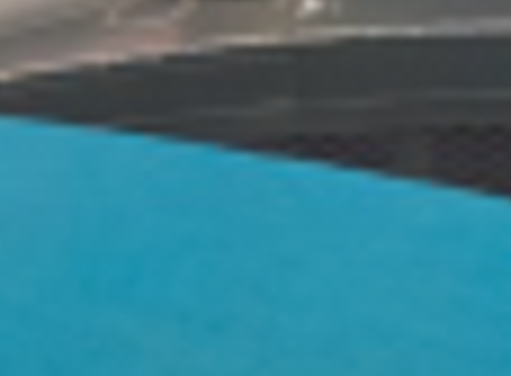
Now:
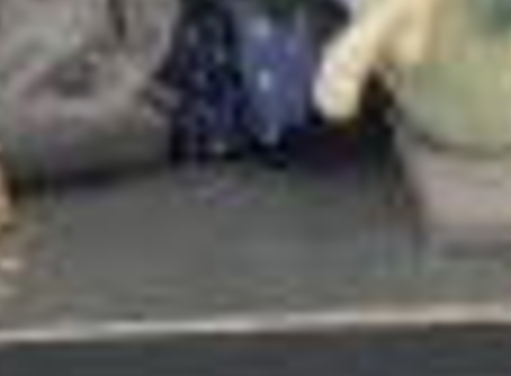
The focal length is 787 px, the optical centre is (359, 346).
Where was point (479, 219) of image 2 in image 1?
out of view
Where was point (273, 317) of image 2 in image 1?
out of view
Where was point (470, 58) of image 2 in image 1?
out of view
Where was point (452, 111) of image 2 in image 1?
out of view
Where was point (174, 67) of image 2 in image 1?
out of view
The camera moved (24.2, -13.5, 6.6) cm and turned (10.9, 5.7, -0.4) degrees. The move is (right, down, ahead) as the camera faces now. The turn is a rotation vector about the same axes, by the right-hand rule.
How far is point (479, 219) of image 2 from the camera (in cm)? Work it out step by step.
In image 1: out of view, so can't triangulate
Estimated depth ≈ 72.4 cm
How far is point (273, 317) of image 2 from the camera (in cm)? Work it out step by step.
In image 1: out of view, so can't triangulate
Estimated depth ≈ 61.8 cm
